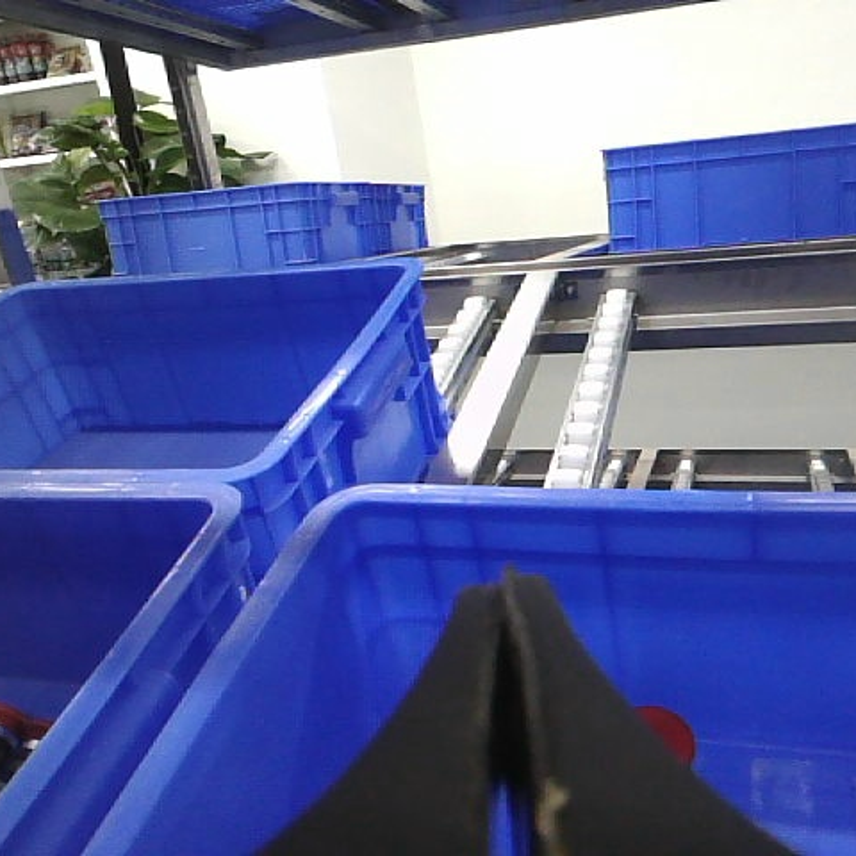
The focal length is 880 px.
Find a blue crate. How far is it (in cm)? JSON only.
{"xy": [264, 227], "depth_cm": 158.6}
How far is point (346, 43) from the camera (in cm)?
209.1
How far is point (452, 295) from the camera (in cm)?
112.7
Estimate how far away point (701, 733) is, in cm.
47.7
